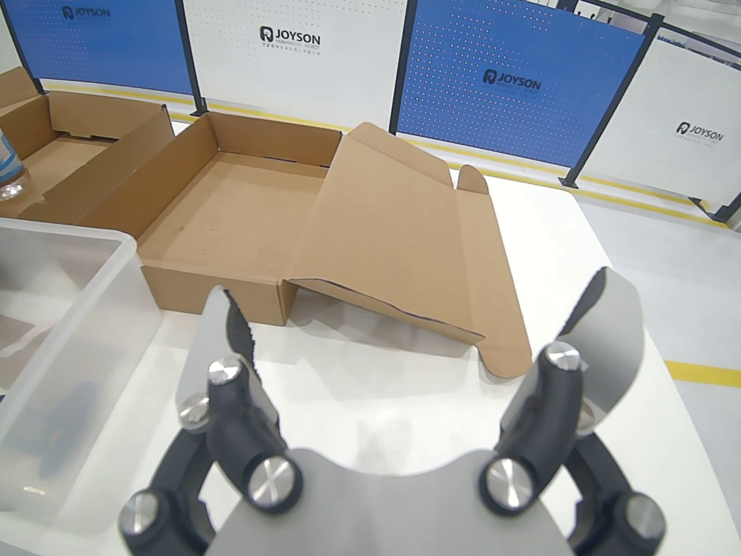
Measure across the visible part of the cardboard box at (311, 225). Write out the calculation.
True size ~ 48.0 cm
Edge pixels: (119, 186), (507, 265)
Size in pixels = sqrt((507 - 119)**2 + (265 - 186)**2) = 396 px
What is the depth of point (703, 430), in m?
1.15
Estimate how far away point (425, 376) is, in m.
0.30
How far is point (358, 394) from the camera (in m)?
0.28
